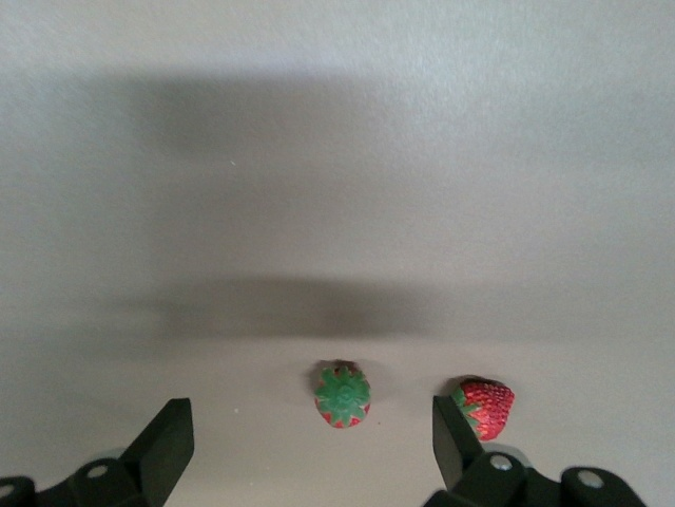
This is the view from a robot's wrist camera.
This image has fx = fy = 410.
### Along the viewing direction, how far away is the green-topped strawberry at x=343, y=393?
0.215 m.

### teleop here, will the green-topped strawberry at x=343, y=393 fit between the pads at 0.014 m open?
No.

